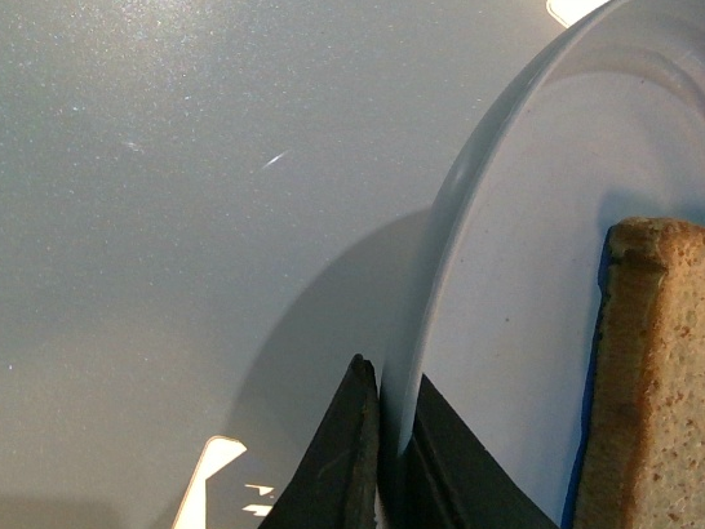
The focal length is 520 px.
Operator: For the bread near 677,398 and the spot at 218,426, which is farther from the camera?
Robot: spot at 218,426
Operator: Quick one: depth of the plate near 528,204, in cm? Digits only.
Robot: 12.7
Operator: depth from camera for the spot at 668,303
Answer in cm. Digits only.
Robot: 13.0
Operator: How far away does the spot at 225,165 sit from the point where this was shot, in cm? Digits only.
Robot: 15.7
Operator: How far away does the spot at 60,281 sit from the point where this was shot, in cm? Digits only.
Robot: 13.7
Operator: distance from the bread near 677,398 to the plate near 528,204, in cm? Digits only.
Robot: 6.2
